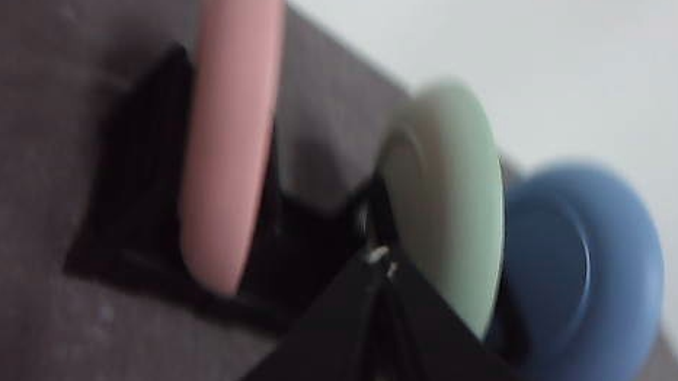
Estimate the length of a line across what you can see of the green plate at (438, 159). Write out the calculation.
Physical size ≈ 14.7 cm
Edge pixels: (417, 95), (488, 320)
Size in pixels = √((488 - 417)² + (320 - 95)²) = 236 px
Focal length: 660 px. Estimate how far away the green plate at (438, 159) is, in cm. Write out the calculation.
Depth = focal length × physical size / size in pixels = 660 × 14.7 / 236 = 41.1 cm
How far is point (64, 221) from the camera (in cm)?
34.8
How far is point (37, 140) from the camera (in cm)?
36.9
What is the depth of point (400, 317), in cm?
9.7
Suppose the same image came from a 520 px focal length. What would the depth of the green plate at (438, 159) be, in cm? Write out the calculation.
Depth = focal length × physical size / size in pixels = 520 × 14.7 / 236 = 32.4 cm
